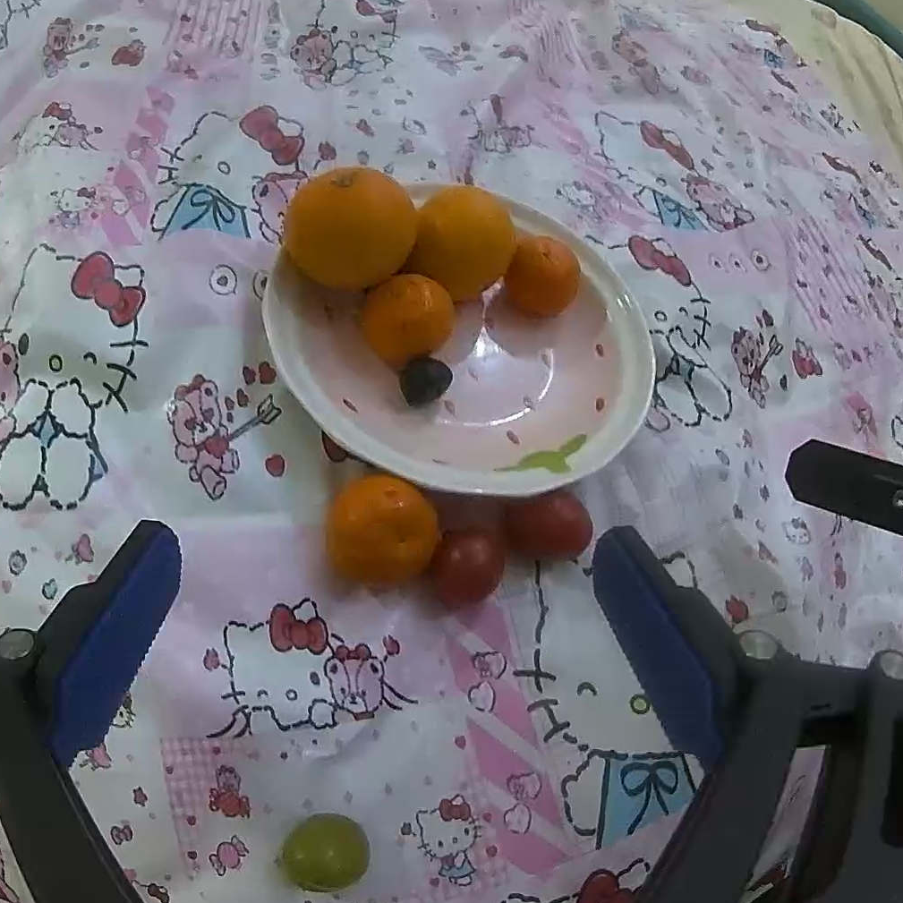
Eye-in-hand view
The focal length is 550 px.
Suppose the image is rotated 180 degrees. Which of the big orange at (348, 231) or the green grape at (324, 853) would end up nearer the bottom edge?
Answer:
the big orange
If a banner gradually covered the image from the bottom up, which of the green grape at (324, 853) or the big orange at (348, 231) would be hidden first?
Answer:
the green grape
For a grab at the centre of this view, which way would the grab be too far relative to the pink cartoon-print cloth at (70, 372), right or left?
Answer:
right
